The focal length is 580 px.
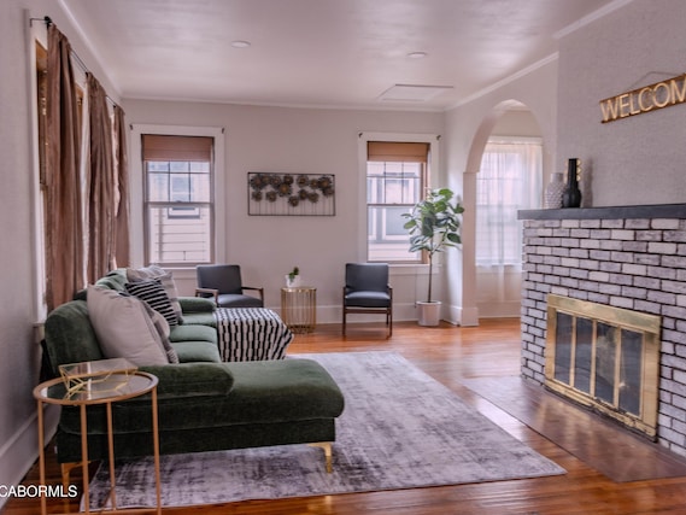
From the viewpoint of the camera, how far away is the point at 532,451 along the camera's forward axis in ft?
10.6

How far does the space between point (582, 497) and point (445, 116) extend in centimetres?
564

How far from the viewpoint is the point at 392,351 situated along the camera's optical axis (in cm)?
574

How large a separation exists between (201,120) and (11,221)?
428 cm

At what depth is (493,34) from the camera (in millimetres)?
4457

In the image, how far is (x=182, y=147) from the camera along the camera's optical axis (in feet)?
22.2

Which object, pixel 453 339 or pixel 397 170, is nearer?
pixel 453 339

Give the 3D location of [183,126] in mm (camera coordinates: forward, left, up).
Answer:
(6747, 1853, 1529)

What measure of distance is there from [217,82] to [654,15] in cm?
396

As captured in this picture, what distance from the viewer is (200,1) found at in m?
3.72

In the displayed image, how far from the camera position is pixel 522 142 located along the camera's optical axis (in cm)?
766

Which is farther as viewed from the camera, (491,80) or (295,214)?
(295,214)

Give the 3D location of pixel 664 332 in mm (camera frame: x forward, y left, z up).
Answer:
(3331, -1809, -420)

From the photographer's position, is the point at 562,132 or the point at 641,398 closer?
the point at 641,398

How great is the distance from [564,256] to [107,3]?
358 centimetres

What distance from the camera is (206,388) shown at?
8.86 feet

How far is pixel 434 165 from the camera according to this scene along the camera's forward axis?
24.7 ft

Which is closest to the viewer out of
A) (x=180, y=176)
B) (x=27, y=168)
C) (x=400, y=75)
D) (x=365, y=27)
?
(x=27, y=168)

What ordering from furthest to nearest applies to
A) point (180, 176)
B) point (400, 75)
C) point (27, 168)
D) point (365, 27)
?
point (180, 176)
point (400, 75)
point (365, 27)
point (27, 168)

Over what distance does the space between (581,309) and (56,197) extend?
3396 millimetres

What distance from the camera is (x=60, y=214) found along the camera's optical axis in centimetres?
324

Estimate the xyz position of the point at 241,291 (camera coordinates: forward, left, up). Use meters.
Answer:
(6.56, 1.14, -0.38)

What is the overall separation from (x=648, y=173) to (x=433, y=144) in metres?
4.02
